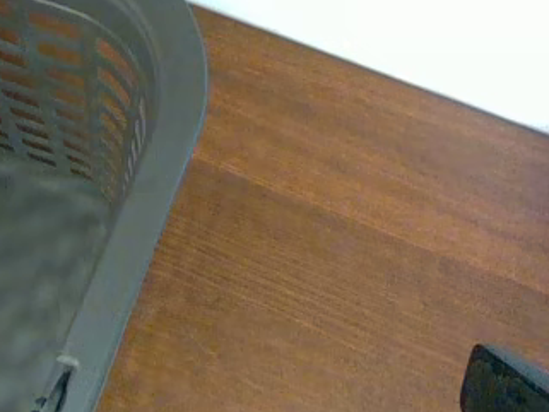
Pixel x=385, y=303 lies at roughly 19.3 inches from the camera.
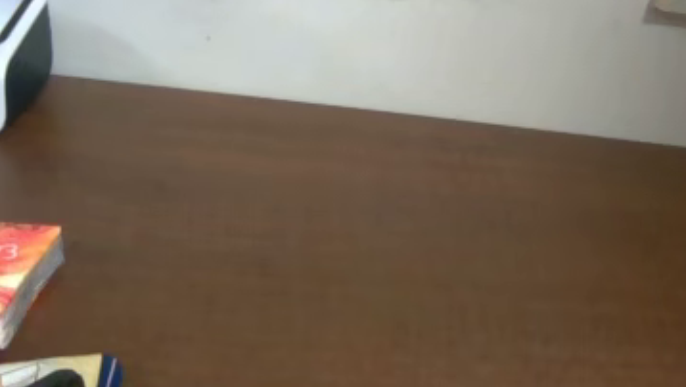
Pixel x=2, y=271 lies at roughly 12.7 inches from the camera.
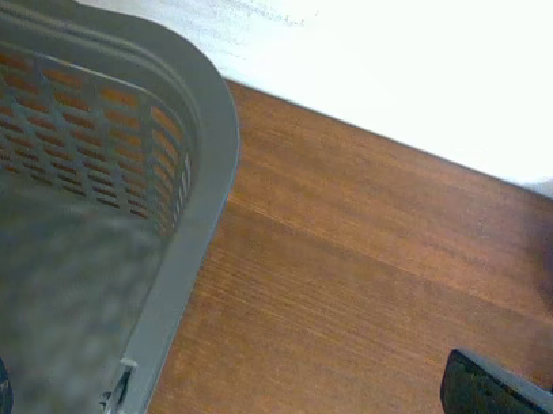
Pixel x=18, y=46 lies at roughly 9.3 inches from the camera.
